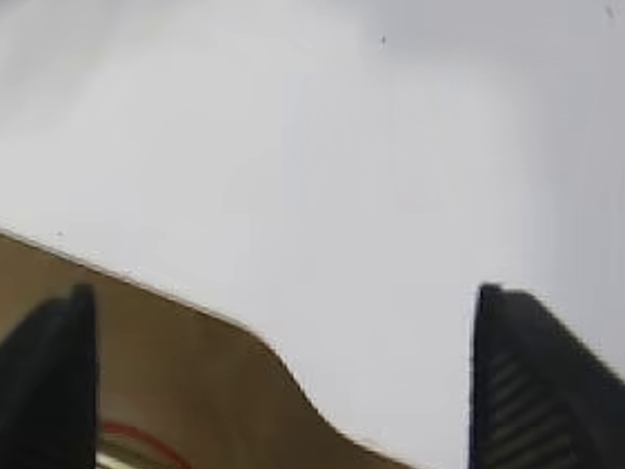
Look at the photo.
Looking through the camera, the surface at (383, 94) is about 45.1 cm away.
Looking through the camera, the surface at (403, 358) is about 42.5 cm away.
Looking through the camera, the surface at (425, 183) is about 44.1 cm away.
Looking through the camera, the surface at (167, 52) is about 46.0 cm away.
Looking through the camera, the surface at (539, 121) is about 44.5 cm away.
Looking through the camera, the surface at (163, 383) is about 121.6 cm away.
